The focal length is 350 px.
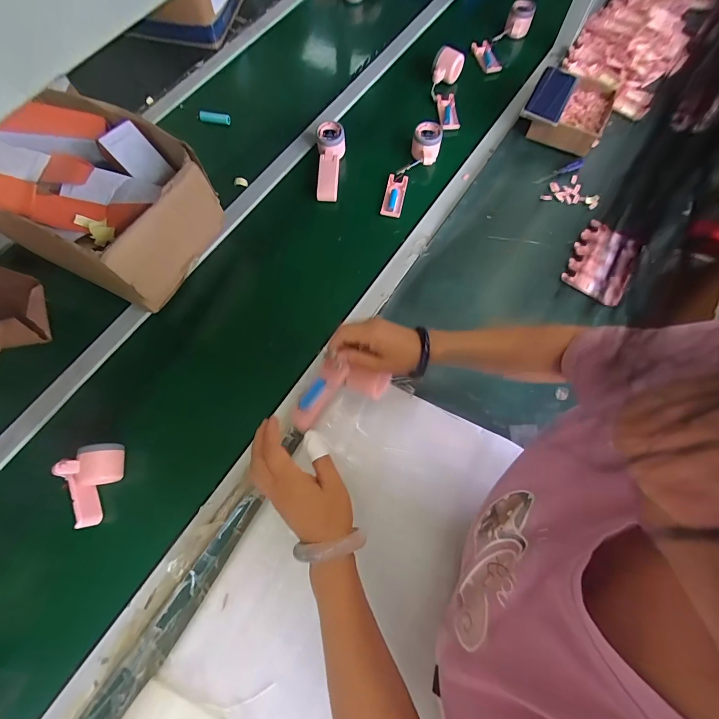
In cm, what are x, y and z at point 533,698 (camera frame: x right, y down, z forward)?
(9.3, 18.2, 19.0)

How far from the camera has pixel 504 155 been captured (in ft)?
2.583

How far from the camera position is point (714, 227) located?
3.338ft

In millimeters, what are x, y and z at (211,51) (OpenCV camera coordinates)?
(-371, -771, 887)

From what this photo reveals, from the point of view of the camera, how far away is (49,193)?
571 mm

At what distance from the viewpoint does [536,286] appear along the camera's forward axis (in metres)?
0.784

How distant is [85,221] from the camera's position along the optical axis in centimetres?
56.7

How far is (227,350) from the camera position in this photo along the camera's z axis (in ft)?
2.506

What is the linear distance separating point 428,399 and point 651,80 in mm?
958

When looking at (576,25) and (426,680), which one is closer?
(426,680)

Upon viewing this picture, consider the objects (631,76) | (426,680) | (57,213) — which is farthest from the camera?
(631,76)

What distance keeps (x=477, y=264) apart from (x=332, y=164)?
0.373 m

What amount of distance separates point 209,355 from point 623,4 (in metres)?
1.332

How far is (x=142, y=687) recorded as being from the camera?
45.8 centimetres

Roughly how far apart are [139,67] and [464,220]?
2.539ft

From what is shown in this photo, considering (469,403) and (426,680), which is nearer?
(426,680)

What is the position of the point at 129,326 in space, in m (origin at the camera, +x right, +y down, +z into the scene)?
(-0.411, -0.059, 0.633)

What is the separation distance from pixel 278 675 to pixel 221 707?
0.075 m

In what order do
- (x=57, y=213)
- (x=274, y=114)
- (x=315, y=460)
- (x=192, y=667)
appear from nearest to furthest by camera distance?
(x=315, y=460) < (x=192, y=667) < (x=57, y=213) < (x=274, y=114)

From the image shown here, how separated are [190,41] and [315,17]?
0.397 m

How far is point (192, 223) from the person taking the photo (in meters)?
0.610

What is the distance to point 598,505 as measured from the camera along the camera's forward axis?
24.6cm

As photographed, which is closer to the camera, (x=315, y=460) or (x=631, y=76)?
(x=315, y=460)
